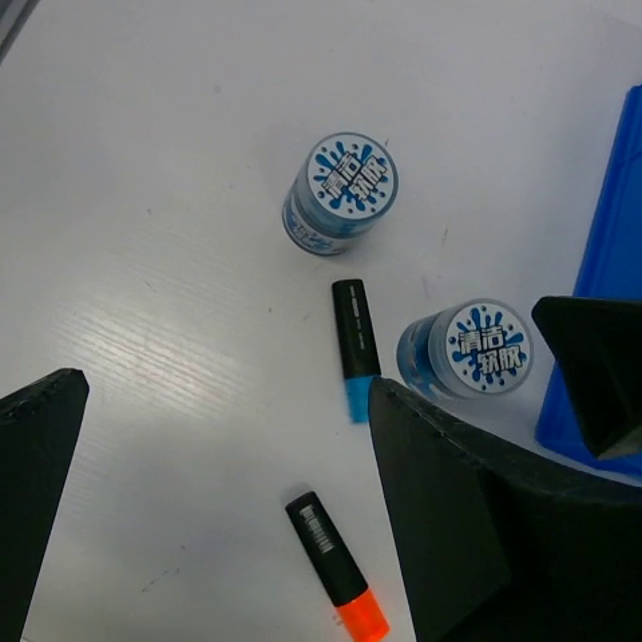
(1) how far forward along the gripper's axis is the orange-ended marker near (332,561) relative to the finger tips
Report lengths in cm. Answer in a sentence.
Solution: In the gripper's forward direction, the gap from the tips to the orange-ended marker near (332,561) measures 1.9 cm.
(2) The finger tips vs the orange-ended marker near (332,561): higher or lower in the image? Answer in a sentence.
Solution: In the image, the finger tips appear higher than the orange-ended marker near (332,561).
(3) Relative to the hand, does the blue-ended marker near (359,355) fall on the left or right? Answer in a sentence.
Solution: Relative to my fingers, the blue-ended marker near (359,355) is on my right.
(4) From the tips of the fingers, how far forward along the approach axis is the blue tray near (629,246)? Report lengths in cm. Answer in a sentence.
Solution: Projected onto the approach axis, the distance from the fingertips to the blue tray comes to 20.8 cm.
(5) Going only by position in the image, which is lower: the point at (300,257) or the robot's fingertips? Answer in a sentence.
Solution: In the image, the robot's fingertips appear lower than the point at (300,257).
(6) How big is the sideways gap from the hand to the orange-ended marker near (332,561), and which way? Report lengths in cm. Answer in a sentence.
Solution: Relative to the jaws, the side-to-side position of the orange-ended marker near (332,561) is 6.5 cm right.
